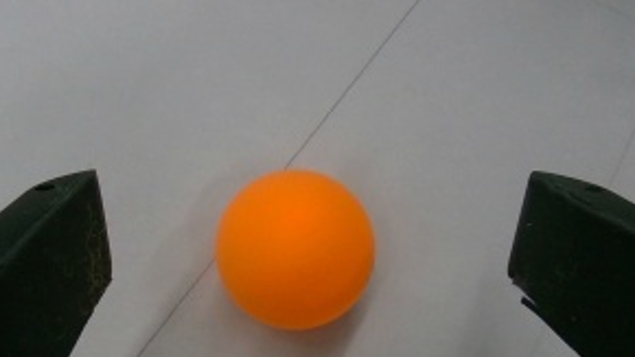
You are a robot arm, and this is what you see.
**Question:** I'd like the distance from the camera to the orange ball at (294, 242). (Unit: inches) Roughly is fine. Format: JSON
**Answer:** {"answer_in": 4}

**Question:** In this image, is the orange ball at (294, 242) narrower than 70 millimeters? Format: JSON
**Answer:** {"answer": true}

